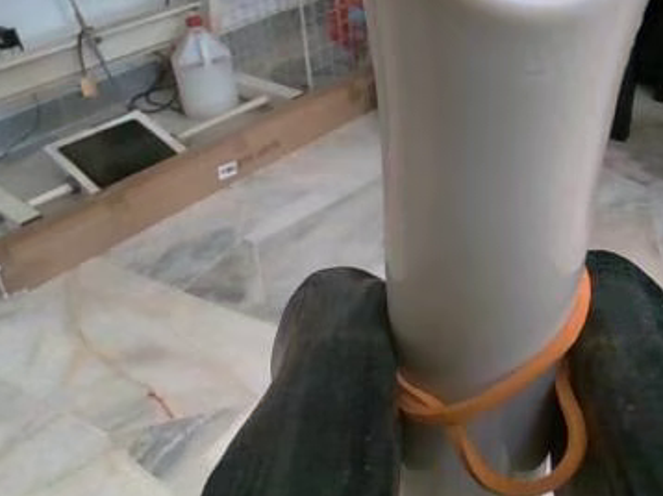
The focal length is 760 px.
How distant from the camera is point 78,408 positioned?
3.915 ft

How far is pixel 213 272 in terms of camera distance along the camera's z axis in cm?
144.5

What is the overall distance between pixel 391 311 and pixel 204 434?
1085 mm

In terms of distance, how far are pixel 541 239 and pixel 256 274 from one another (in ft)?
4.475

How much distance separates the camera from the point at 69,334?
1.346 meters

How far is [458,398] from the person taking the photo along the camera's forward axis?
7.6cm

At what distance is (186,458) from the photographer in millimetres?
1084

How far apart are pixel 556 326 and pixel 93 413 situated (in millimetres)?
1180

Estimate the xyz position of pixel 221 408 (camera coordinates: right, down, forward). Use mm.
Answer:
(-163, 240, 1153)

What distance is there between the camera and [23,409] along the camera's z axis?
1205mm

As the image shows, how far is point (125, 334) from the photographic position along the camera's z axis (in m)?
1.328

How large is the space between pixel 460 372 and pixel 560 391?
0.015m

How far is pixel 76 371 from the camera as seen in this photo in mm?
1262

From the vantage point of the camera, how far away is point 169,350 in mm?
1277

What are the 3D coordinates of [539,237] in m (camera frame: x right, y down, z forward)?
(0.020, -0.001, 0.070)

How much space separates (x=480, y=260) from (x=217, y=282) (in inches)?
54.03

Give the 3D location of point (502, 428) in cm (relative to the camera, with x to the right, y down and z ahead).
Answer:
(1.8, 1.9, 7.8)
